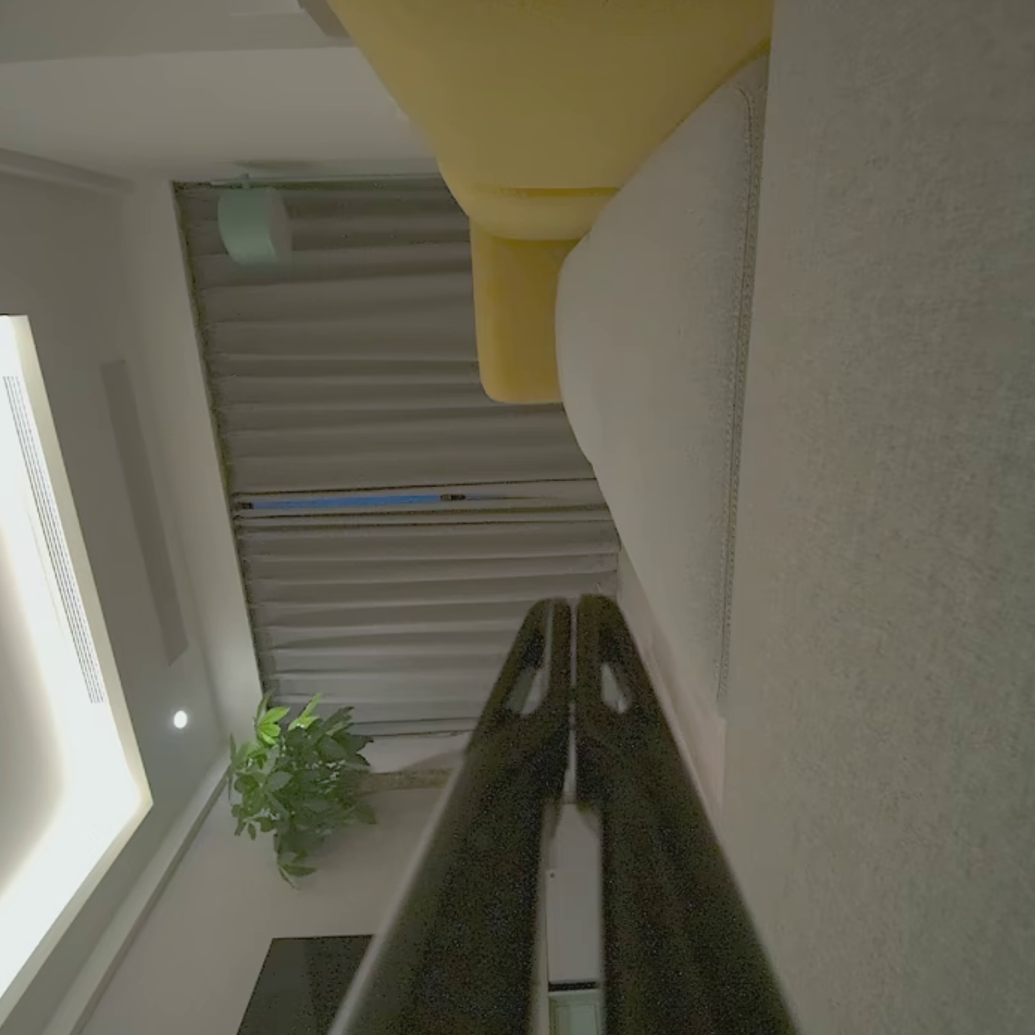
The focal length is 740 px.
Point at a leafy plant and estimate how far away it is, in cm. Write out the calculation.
Location: (296, 775)
Opposite edges: (233, 801), (363, 781)
Apparent size = √((363 − 233)² + (801 − 781)²) = 132 px
Real size ≈ 59.0 cm
Distance from the camera = focal length × real size ÷ apparent size = 740 × 59.0 ÷ 132 = 330.8 cm
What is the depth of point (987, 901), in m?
0.182
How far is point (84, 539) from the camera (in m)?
3.090
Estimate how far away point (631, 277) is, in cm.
86.0
